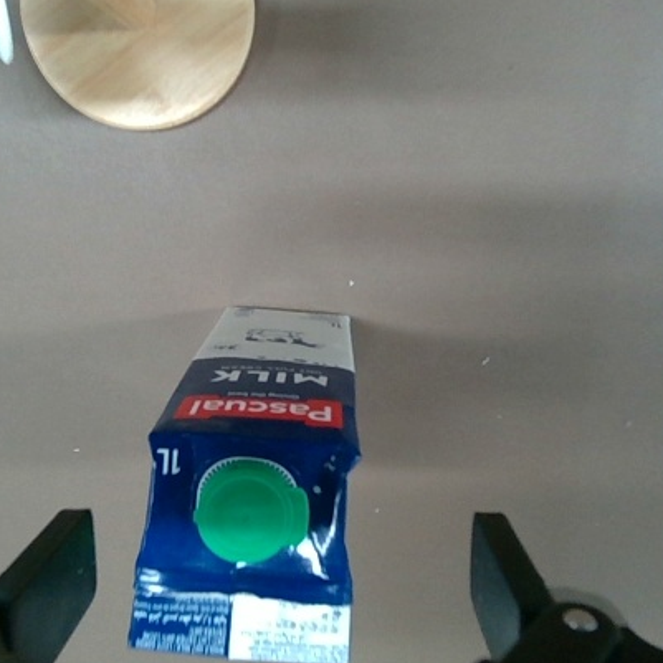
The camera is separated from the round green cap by 20 cm.
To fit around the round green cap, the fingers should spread 3 cm.
